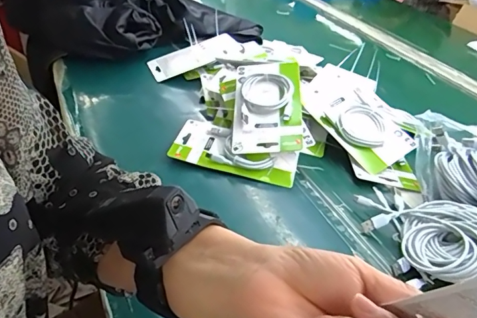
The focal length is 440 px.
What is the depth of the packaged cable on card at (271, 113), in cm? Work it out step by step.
Endpoints: (266, 63), (266, 153)
Physical span ≈ 13.6 cm
Span in the image = 153 − 63 = 90 px
Depth = focal length × physical span ÷ span in the image = 440 × 13.6 ÷ 90 = 66.5 cm
